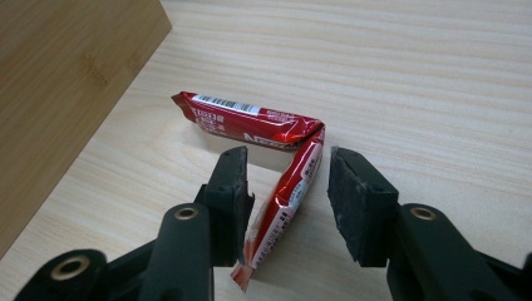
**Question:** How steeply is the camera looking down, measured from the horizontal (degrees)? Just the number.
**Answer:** 60

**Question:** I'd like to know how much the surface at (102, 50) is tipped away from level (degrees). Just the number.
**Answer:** 89

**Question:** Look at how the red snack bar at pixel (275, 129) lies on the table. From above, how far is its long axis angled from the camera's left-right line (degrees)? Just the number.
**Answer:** 20

